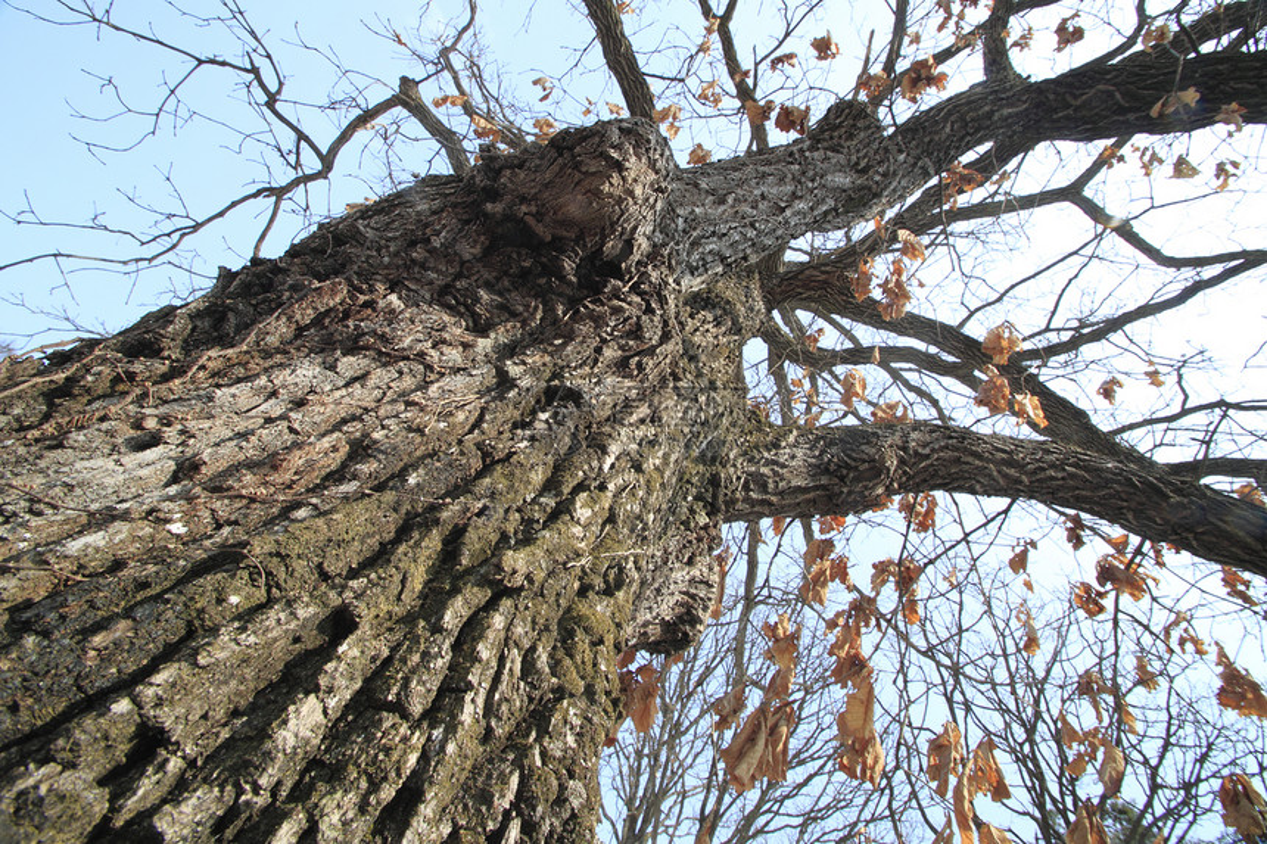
Question: Give the depth of the knot on trunk relative to the camera. In mm, please.
Answer: 1175 mm

